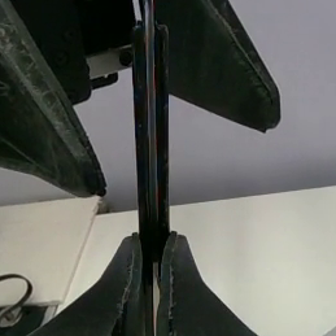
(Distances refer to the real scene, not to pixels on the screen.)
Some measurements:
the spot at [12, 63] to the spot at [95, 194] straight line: 4 cm
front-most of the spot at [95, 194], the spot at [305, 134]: the spot at [95, 194]
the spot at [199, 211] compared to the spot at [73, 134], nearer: the spot at [73, 134]
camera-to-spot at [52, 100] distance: 13 cm
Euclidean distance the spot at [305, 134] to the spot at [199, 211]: 15 cm
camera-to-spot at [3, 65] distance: 14 cm
